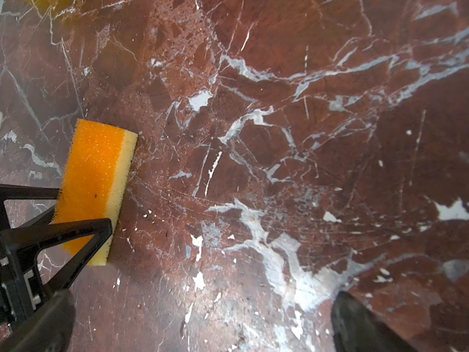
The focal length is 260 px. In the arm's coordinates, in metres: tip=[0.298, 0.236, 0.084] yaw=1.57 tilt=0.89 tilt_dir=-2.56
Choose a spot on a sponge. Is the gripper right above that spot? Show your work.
Sponge: at (101, 151)
Going straight down, the gripper lands at: (267, 270)
Gap right in the image: about -0.140 m
Gap up in the image: about 0.087 m
Image right, in the arm's axes = (cos(yaw), sin(yaw)) = (cos(1.57), sin(1.57)) = (0.001, 1.000)
Image up, in the arm's axes = (-sin(yaw), cos(yaw)) = (-1.000, 0.001)
Move = gap right * image right + gap up * image up = -0.140 * (0.001, 1.000) + 0.087 * (-1.000, 0.001) = (-0.087, -0.140) m
Goal = tip + move = (0.298, 0.236) + (-0.087, -0.140) = (0.211, 0.096) m
Length of the move = sqrt((-0.087)^2 + (-0.140)^2) = 0.165 m
Lined up (within 0.02 m)? 0.165 >= 0.02, so no
